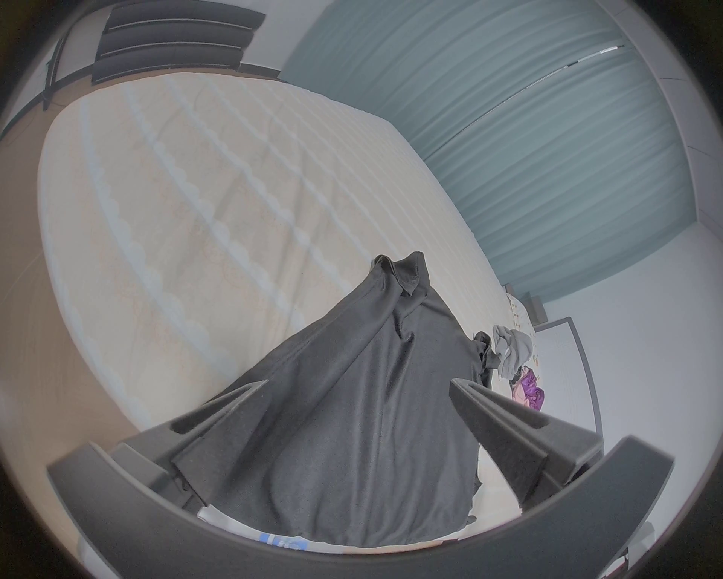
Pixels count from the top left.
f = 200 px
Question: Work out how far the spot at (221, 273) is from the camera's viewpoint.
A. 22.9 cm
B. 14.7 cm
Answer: B

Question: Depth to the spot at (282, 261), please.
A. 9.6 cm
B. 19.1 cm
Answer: B

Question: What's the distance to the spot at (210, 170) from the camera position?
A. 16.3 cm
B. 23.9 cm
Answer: A

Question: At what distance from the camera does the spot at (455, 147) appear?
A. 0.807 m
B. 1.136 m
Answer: B

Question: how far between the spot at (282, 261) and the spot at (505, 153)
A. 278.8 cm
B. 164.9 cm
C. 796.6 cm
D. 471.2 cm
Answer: B

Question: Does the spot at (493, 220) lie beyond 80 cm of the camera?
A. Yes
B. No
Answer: A

